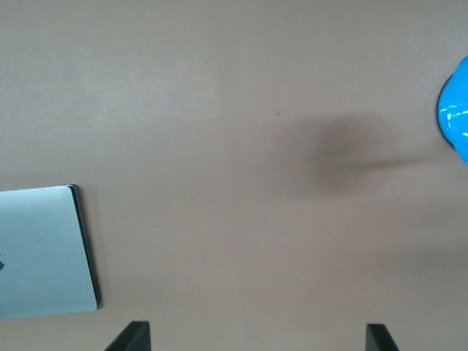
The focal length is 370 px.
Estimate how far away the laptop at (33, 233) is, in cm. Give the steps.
True span ≈ 21.1 cm
Opposite edges: (30, 188), (40, 314)
Apparent span = √((40 − 30)² + (314 − 188)²) = 126 px
Depth = focal length × true span / apparent span = 370 × 21.1 / 126 = 62.0 cm
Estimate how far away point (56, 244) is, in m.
0.583
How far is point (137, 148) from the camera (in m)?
0.567
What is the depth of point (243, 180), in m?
0.574
